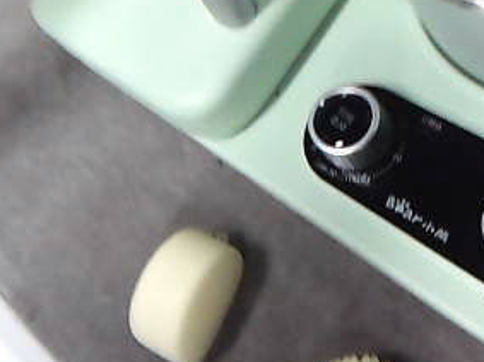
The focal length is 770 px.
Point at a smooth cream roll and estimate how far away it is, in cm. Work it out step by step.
Pixel: (185, 297)
Opposite edges: (155, 351), (214, 234)
Span in pixels = √((214 - 155)² + (351 - 234)²) = 131 px
Actual span ≈ 6.3 cm
Depth = focal length · actual span / span in pixels = 770 · 6.3 / 131 = 37.0 cm
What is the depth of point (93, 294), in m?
0.442
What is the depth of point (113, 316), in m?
0.430
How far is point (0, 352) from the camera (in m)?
0.454
